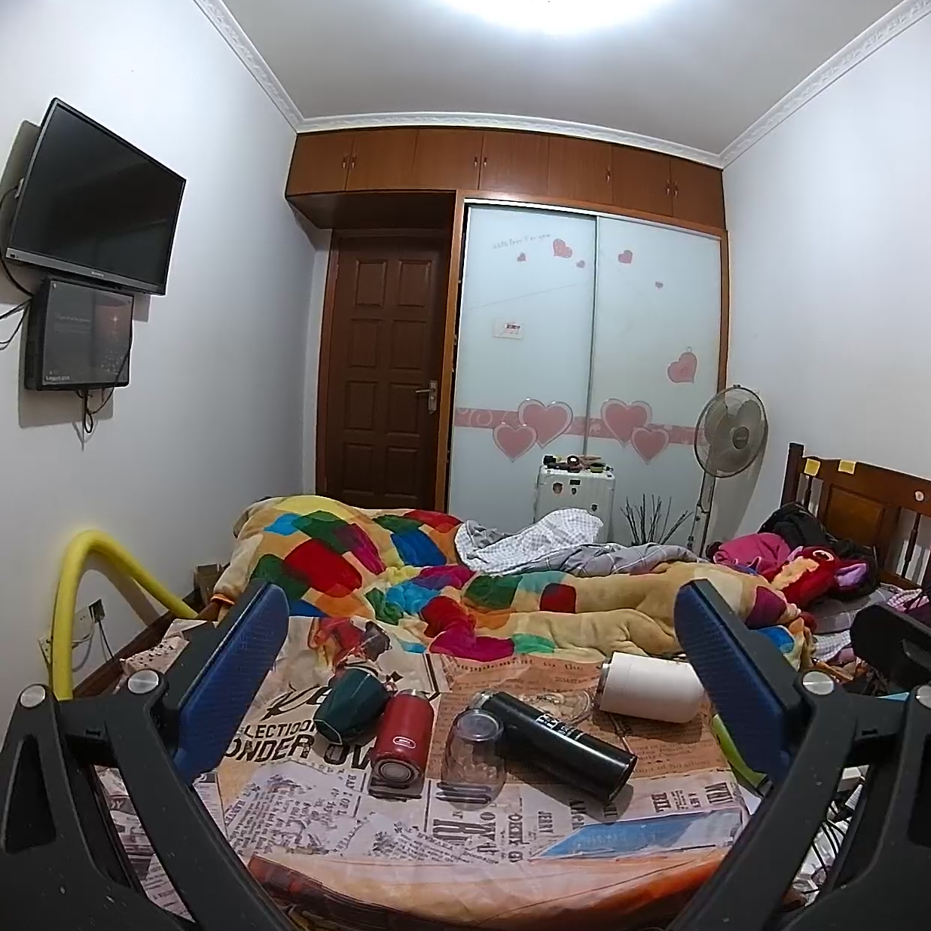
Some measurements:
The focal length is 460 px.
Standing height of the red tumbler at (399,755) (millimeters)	59
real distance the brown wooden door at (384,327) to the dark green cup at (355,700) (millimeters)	2820
